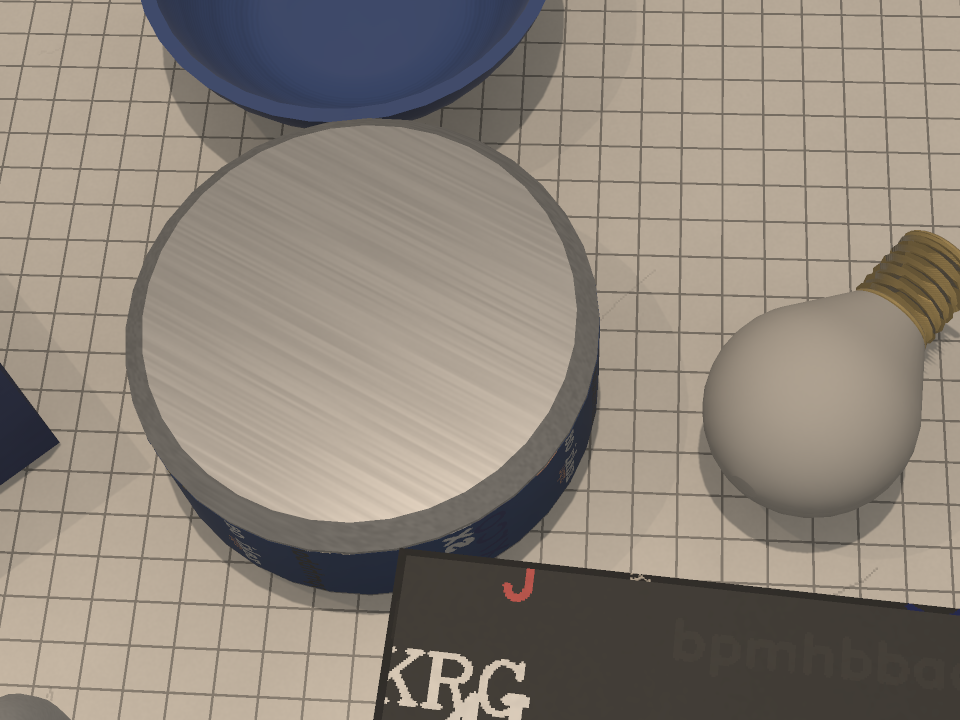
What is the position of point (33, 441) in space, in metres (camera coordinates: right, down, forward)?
(-0.085, 0.015, 0.314)

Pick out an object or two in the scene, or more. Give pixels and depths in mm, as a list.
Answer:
- bulb (832, 386): 277 mm

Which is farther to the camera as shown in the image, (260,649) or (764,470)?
(260,649)

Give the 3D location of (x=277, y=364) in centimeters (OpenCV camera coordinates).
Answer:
(-3.5, 0.1, 28.8)

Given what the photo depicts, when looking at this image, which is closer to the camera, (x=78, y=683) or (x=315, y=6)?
(x=78, y=683)

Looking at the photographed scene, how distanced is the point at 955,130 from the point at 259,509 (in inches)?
6.47

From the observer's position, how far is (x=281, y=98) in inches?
13.35

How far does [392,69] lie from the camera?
0.347 metres

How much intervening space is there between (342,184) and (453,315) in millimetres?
34

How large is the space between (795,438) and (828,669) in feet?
0.492

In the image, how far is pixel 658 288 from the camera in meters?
0.328

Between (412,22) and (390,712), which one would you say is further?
(412,22)

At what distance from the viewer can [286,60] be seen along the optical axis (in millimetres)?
350

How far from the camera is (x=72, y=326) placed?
13.08 inches

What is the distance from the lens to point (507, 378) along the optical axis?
0.284m

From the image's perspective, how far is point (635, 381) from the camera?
32.1 cm

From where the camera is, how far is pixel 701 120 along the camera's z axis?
1.125 feet

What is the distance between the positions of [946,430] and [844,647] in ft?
0.628
